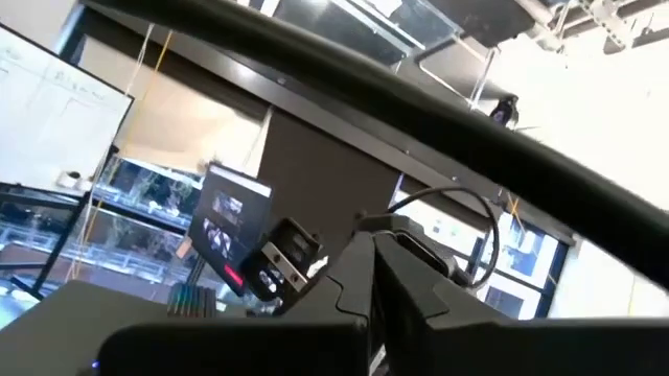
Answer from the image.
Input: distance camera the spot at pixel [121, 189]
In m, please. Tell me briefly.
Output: Somewhere near 2.9 m.
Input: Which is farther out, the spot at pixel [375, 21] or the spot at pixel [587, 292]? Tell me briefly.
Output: My answer is the spot at pixel [587, 292].
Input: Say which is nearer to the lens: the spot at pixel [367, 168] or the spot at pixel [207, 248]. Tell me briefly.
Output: The nearer one is the spot at pixel [207, 248].
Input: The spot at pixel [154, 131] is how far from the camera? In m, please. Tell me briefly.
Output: The camera is 3.0 m from the spot at pixel [154, 131].
